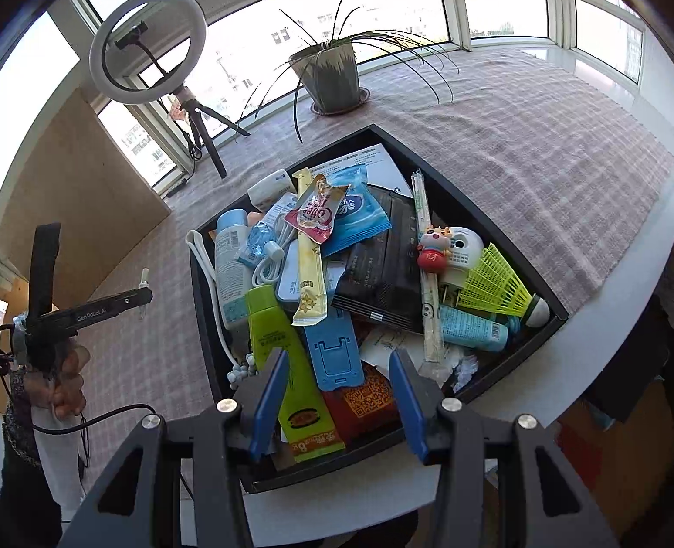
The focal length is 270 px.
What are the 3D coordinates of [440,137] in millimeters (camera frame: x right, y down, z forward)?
(157, -210, 352)

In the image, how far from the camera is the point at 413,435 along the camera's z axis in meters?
0.071

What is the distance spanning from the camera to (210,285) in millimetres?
282

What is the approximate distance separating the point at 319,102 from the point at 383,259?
0.421m

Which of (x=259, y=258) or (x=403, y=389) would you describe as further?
(x=259, y=258)

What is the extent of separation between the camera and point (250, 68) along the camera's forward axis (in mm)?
475

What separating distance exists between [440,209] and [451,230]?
0.053m

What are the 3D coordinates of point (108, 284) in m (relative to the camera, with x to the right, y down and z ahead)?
(-0.567, 0.019, 0.485)

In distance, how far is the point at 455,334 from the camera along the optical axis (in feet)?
0.613

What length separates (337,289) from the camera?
7.29 inches

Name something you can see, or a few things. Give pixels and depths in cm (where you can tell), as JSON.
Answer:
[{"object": "potted plant", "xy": [333, 77], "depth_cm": 39.0}, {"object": "blue phone stand", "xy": [338, 352], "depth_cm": 18.7}, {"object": "tripod", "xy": [148, 55]}, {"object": "tray", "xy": [490, 238], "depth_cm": 20.9}, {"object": "sachet", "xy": [318, 212], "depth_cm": 21.9}, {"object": "green tube", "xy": [295, 363]}]

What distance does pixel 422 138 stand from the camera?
36.1 cm

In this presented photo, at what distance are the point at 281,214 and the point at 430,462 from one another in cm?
23.8

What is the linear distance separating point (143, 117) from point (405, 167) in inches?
21.86

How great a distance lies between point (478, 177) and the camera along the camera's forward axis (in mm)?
297

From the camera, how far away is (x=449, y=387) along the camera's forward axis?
0.187m

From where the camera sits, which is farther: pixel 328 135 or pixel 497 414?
pixel 328 135

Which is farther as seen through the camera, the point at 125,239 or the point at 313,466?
the point at 125,239
